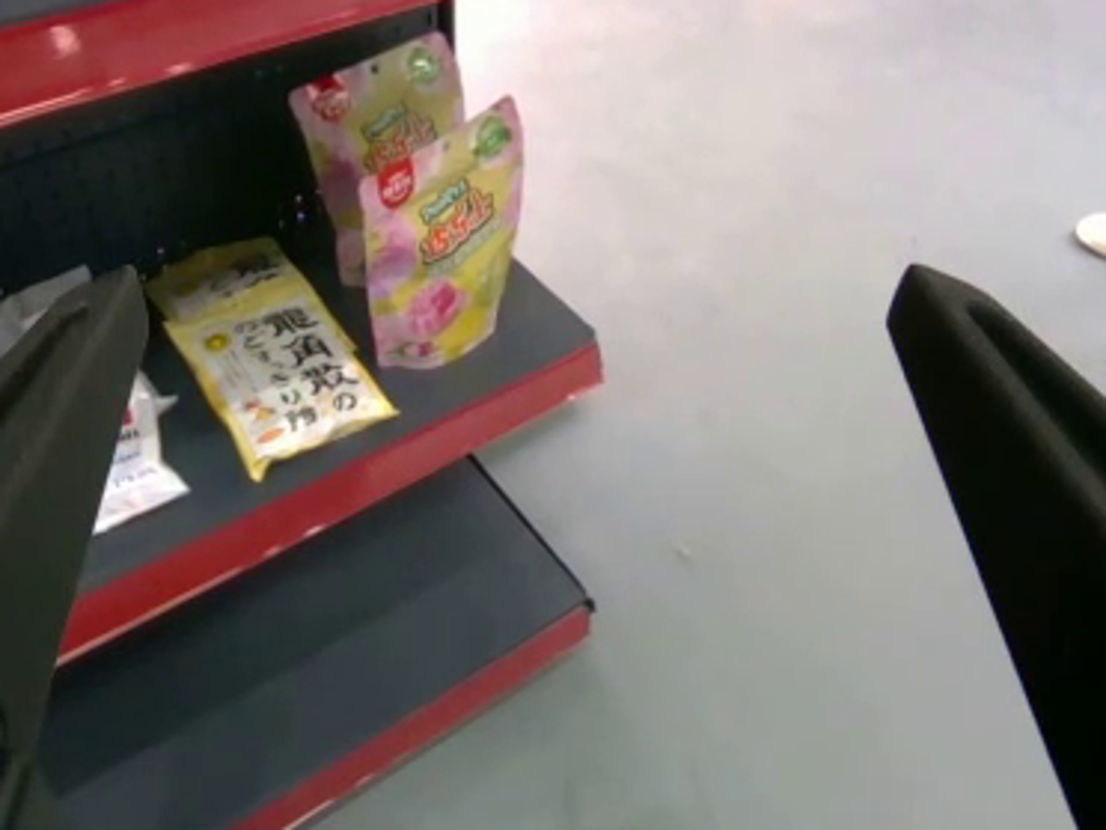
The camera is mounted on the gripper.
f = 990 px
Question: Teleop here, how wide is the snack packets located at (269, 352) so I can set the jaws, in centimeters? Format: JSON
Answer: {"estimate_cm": 12.8}

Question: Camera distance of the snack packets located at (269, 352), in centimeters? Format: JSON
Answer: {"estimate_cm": 83.6}

